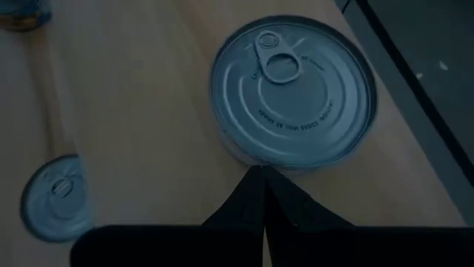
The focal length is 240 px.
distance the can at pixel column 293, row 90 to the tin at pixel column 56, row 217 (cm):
25.3
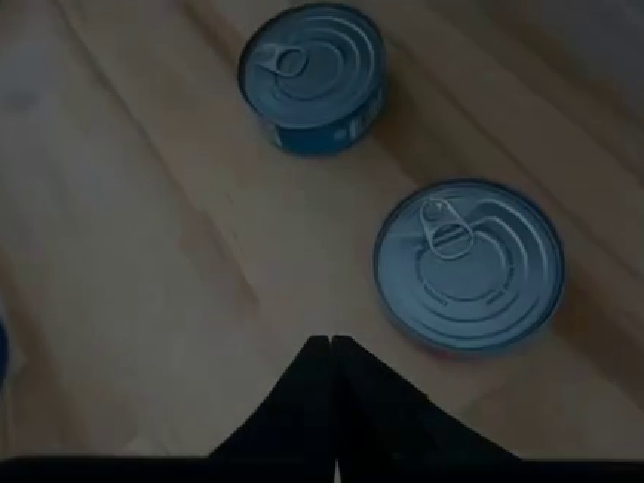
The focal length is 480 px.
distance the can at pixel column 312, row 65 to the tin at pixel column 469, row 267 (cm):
14.5
